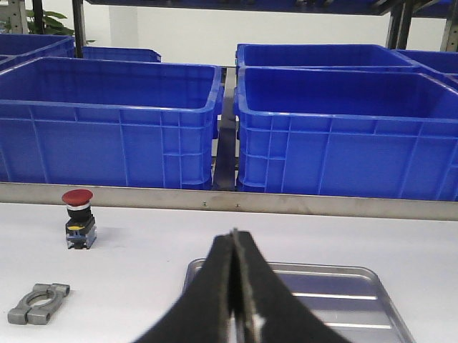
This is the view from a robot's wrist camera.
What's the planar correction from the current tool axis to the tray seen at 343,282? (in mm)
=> It's 138 millimeters right and 217 millimeters down in the gripper's frame.
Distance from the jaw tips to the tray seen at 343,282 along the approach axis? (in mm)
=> Approximately 257 millimeters.
